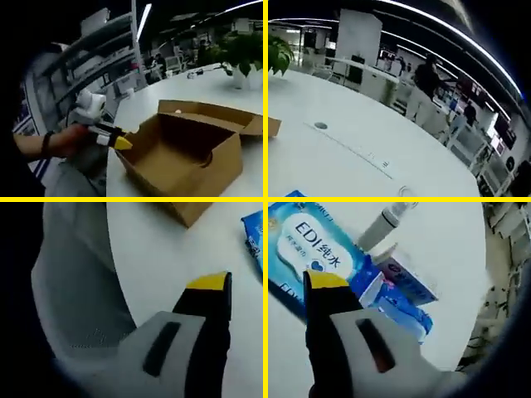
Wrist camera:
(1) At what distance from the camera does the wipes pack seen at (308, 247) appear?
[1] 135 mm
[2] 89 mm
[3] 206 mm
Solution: 3
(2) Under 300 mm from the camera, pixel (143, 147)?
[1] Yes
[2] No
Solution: 2
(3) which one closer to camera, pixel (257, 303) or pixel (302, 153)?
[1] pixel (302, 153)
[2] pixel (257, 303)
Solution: 2
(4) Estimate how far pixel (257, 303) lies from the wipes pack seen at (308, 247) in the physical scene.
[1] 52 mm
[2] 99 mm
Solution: 2
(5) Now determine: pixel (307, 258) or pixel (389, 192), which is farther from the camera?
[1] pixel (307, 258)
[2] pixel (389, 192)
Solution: 2
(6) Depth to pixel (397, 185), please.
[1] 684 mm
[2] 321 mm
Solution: 2
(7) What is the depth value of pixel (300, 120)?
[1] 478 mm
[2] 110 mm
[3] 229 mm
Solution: 1
